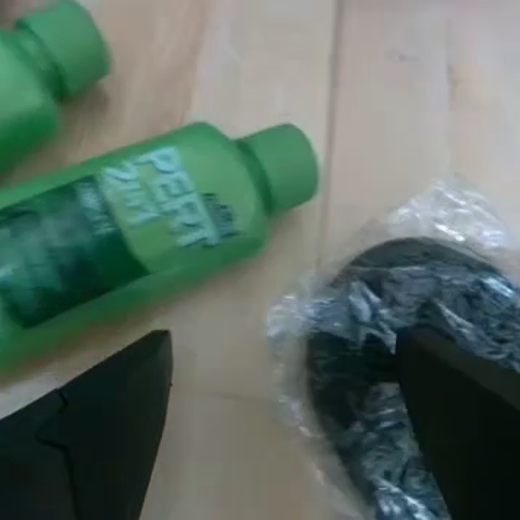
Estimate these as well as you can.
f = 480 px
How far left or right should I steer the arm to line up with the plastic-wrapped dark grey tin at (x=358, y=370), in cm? right: 1.9 cm
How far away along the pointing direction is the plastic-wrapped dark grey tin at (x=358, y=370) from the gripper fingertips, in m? 0.012 m
